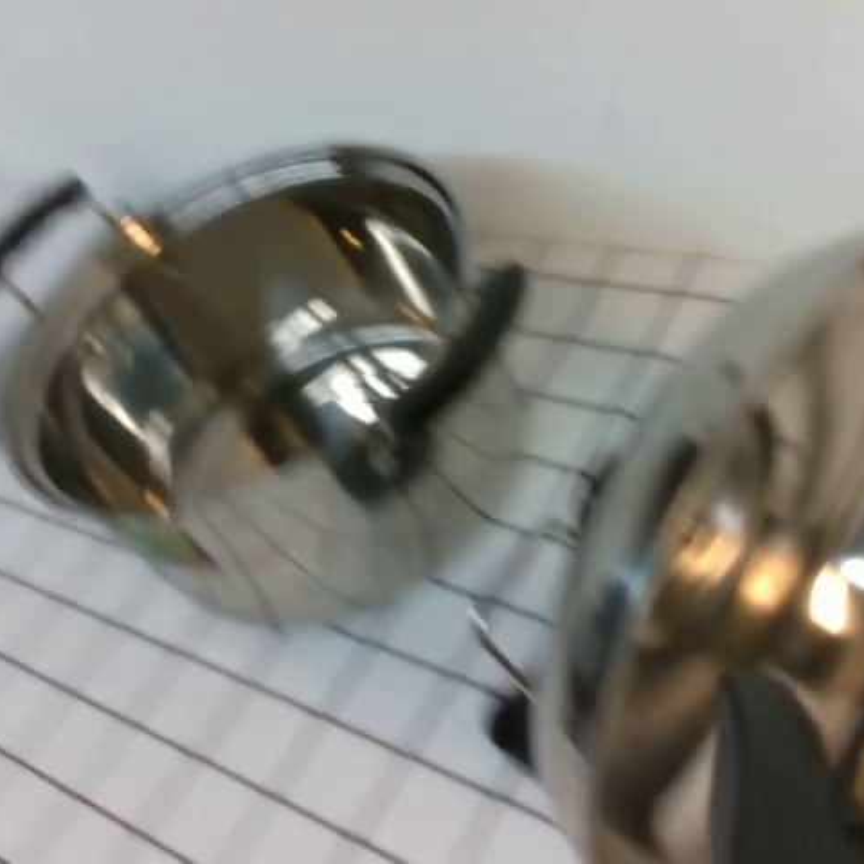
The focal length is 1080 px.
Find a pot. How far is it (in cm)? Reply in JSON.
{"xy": [261, 386], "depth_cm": 63.8}
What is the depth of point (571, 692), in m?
0.254
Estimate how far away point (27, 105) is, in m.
0.804
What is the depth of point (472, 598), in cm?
51.4
